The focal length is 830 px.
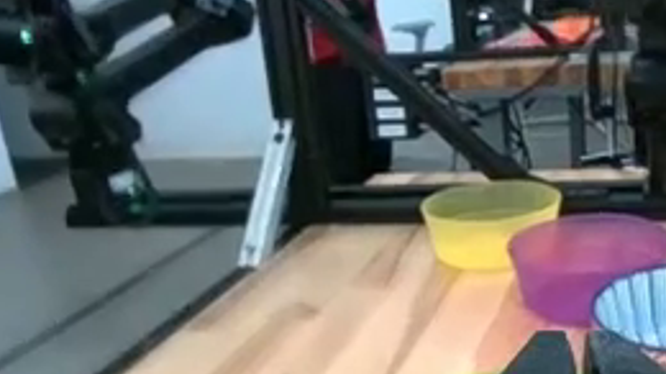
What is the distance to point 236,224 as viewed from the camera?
91.1 cm

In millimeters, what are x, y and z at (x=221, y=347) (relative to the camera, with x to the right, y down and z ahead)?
(-75, 113, 609)

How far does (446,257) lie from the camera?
2.286 feet

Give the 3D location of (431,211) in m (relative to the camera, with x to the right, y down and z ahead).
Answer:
(0.087, 0.021, 0.726)

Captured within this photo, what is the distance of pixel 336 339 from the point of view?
1.941 ft

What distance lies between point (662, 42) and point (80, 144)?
60.6 cm

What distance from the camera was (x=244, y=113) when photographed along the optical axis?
4.255 metres

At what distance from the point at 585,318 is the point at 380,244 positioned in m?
0.272

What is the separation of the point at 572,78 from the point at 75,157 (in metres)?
1.195

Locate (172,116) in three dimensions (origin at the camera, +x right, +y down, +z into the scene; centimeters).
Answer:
(-75.8, -34.1, 440.3)

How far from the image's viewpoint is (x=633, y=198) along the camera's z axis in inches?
29.37

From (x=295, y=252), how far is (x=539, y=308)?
28.4cm

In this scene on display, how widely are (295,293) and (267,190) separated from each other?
0.479 ft

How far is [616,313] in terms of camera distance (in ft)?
1.532

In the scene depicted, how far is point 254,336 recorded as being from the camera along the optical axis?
24.42 inches

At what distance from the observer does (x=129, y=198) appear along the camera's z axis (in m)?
0.967

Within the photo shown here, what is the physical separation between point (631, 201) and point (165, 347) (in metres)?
0.422

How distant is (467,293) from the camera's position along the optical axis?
2.091ft
